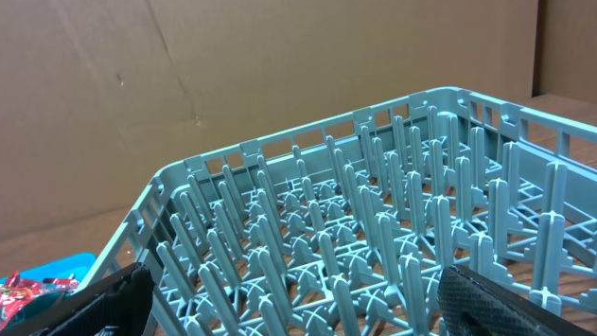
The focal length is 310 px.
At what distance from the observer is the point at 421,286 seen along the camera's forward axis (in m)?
0.223

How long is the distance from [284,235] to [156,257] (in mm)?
164

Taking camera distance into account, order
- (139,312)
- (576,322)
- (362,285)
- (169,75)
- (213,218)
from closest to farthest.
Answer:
(139,312)
(576,322)
(362,285)
(213,218)
(169,75)

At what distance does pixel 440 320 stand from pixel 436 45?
482 millimetres

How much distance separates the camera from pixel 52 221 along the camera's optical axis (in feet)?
2.135

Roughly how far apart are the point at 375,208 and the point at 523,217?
156mm

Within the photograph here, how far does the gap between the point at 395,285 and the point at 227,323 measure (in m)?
0.155

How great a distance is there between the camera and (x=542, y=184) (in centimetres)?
33.5

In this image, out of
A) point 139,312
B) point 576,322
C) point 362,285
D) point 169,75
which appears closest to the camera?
point 139,312

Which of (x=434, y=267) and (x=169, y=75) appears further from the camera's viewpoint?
(x=169, y=75)

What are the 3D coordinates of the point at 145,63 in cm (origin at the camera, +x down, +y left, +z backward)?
(-18.3, 26.9, -53.2)

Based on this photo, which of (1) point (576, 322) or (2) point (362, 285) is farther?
(2) point (362, 285)

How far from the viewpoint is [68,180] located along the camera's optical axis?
2.016ft

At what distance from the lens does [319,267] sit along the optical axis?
324 millimetres

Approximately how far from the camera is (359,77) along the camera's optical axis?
569 mm

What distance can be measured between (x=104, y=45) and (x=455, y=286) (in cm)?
61.8

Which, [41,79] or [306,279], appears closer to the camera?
[306,279]

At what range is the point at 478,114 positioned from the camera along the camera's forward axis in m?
0.433

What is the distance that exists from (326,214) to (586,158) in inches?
13.72

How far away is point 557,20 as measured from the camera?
0.537 meters

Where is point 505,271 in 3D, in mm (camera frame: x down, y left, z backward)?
(86, -173, -255)

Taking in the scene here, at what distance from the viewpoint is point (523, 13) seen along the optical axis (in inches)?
21.33

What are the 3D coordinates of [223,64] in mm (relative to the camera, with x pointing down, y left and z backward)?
(-183, 133, -543)
